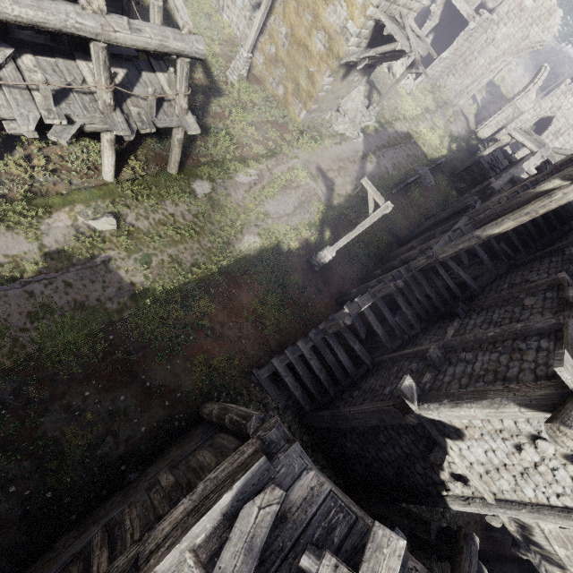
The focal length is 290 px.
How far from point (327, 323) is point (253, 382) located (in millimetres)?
3392

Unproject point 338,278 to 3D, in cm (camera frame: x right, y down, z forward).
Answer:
(269, -39, 1472)

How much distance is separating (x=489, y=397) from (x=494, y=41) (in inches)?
1474

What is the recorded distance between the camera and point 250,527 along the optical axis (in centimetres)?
365

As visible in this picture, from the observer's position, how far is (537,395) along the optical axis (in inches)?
193

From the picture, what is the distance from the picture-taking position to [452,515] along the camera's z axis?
1053cm

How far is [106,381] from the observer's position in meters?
8.29

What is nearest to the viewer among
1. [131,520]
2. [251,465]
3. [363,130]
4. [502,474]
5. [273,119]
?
[251,465]

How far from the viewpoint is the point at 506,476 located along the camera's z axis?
602cm

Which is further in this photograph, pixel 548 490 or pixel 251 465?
pixel 548 490

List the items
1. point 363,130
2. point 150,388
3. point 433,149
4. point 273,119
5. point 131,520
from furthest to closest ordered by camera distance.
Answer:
point 433,149
point 363,130
point 273,119
point 150,388
point 131,520

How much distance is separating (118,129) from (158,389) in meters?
8.00

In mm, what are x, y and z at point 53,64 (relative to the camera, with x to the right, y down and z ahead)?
(-6894, -6550, 8469)

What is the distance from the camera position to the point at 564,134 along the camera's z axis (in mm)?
27625

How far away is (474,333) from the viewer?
7.79 meters

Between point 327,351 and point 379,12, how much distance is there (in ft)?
52.2

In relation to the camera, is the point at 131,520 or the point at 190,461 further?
the point at 190,461

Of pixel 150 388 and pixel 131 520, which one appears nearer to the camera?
pixel 131 520

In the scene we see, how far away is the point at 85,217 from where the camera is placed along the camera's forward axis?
31.6ft

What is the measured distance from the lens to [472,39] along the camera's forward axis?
27.2m

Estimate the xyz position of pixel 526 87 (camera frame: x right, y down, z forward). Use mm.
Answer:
(23389, -19382, 27875)

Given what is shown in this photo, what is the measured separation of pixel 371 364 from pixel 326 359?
1.63 m

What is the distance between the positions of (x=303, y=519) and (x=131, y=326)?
25.1ft
